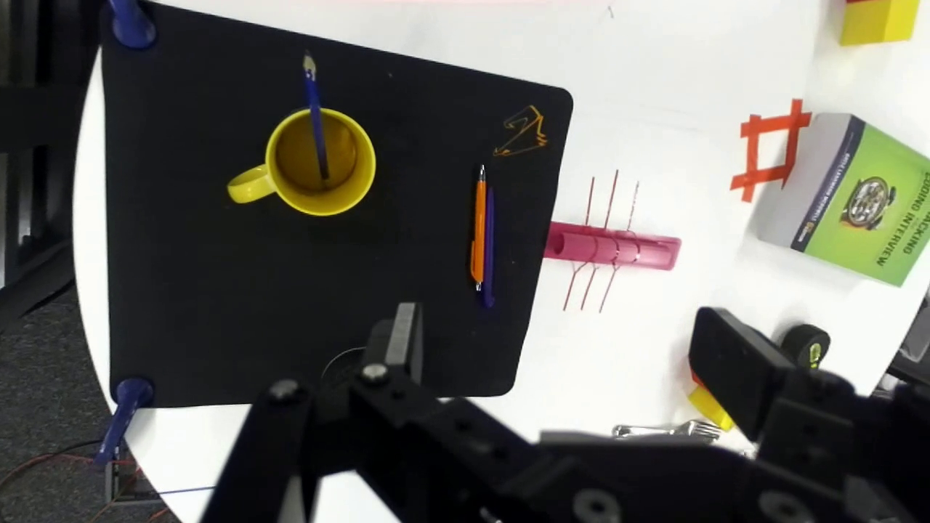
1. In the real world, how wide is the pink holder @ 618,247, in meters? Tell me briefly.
Edge to edge, the pink holder @ 618,247 spans 0.044 m.
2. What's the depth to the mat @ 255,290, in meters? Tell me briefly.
In this image, the depth of the mat @ 255,290 is roughly 0.492 m.
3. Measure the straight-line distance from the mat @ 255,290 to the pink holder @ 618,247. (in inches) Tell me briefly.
The distance from the mat @ 255,290 to the pink holder @ 618,247 is 15.8 in.
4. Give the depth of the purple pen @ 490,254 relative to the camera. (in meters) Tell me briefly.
From the lens, the purple pen @ 490,254 is about 0.548 m away.
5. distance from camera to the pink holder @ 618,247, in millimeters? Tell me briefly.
The pink holder @ 618,247 sits 581 mm from the camera.
